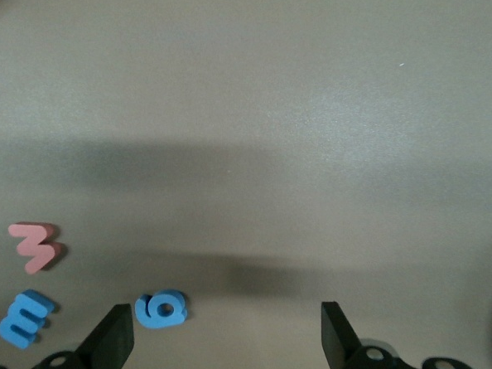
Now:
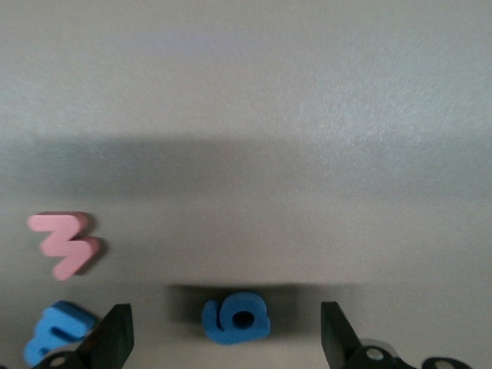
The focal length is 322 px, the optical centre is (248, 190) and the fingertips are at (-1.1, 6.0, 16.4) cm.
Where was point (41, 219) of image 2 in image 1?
[17, 227]
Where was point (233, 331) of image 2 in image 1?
[158, 317]
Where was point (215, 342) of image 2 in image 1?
[145, 325]
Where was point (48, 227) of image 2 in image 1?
[23, 234]
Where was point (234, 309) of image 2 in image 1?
[159, 301]
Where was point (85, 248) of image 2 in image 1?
[50, 250]
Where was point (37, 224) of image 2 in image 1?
[15, 231]
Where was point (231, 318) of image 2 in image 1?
[156, 308]
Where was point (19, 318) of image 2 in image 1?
out of view
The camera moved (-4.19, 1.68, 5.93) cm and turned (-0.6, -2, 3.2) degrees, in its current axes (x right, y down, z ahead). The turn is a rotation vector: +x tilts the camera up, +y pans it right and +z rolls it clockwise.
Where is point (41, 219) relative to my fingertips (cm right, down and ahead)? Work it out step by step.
Match in image 1: (17, 227)
Lens distortion: small, but the point shifts too little to triangulate reliably
Depth by eye: about 15.8 cm
Right of the camera = (x - centre x) * depth / focal length = (41 - 248) * 15.8 / 322 = -10.2 cm
Down from the camera = (y - centre y) * depth / focal length = (219 - 190) * 15.8 / 322 = 1.4 cm
From the fingertips = (right, down, depth) - fingertips = (-10.2, 1.4, 15.8) - (-1.1, 6.0, 16.4) = (-9.1, -4.6, -0.6) cm
Between the fingers? no
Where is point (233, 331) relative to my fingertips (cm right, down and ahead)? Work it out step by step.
Match in image 1: (158, 317)
Lens distortion: small
Corrected for the turn = (158, 317) rotated by (0.6, 2, -3.2) degrees = (177, 316)
Disparity in x = 177 - 233 = -56 px
Pixels from centre = 177 - 248 = -71 px
Depth = (focal length * move right - pixels from centre * move ahead) / disparity = (322 * (-4.19) - (-71) * 5.93) / (-56) = (-1349.18 - (-421.03)) / (-56) = -928.15 / (-56) = 16.6 cm
Right of the camera = (x - centre x) * depth / focal length = (233 - 248) * 16.6 / 322 = -0.8 cm
Down from the camera = (y - centre y) * depth / focal length = (331 - 190) * 16.6 / 322 = 7.3 cm
From the fingertips = (right, down, depth) - fingertips = (-0.8, 7.3, 16.6) - (-1.1, 6.0, 16.4) = (0.3, 1.3, 0.2) cm
Between the fingers? maybe
